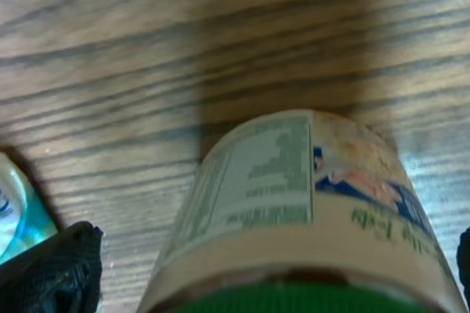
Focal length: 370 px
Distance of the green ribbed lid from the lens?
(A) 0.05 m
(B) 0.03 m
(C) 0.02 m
A
